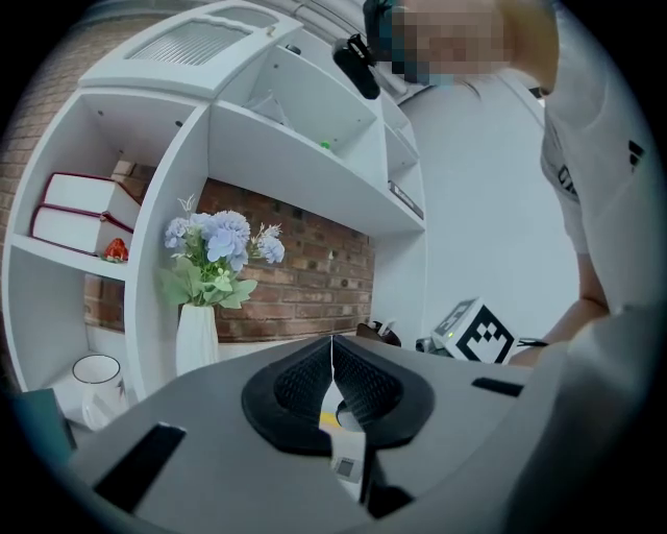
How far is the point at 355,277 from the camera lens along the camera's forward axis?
0.73m

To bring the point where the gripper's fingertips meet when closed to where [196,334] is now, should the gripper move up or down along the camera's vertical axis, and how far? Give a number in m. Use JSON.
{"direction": "down", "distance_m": 0.052}

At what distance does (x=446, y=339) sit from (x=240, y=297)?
0.26m

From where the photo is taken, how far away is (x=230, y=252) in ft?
0.59

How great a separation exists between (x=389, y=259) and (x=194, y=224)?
65.9 centimetres

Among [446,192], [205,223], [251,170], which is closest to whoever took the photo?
[205,223]

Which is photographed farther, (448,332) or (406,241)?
(406,241)

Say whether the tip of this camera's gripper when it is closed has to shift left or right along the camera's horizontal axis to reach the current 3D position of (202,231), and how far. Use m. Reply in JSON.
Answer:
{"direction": "left", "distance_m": 0.175}

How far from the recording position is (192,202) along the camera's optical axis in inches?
9.98

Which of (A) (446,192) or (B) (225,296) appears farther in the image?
(A) (446,192)

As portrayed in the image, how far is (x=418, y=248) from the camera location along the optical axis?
562mm

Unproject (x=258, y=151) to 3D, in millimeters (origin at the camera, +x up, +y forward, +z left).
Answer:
(214, 256, 139)

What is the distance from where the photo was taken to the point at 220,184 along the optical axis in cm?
39.6

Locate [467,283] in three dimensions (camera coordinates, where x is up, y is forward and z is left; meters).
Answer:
(-0.074, 0.427, -0.460)

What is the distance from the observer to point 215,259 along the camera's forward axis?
17.5 centimetres

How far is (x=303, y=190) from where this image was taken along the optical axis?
1.285ft

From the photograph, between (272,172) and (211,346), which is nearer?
(211,346)

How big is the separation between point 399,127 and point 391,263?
754 mm

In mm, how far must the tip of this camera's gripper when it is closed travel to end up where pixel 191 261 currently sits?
200

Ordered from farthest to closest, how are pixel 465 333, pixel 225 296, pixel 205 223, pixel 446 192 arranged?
pixel 446 192, pixel 225 296, pixel 205 223, pixel 465 333

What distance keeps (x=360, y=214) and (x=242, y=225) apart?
38.4 cm

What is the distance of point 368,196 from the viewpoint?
1.276ft

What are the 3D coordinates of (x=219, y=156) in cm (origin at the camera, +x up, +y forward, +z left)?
(22.5, 26.0, 23.8)

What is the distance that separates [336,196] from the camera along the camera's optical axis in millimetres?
411

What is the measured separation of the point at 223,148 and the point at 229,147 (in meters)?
0.01

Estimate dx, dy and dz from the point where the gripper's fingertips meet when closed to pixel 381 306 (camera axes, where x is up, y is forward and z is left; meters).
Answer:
(-0.142, 0.537, -0.215)

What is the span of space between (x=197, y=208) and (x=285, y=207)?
28.2cm
